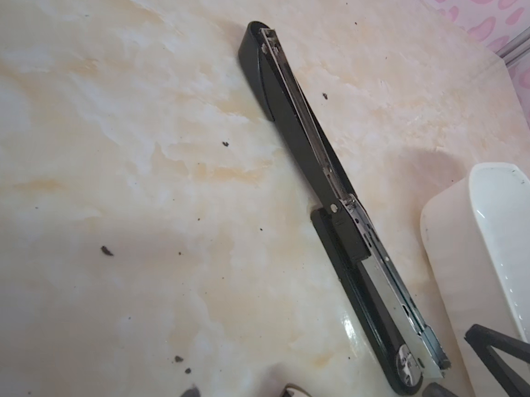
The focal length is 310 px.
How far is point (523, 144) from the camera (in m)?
0.58
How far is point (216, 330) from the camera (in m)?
0.18
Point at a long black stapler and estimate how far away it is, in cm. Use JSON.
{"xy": [404, 342], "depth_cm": 23.6}
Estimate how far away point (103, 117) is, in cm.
17.6
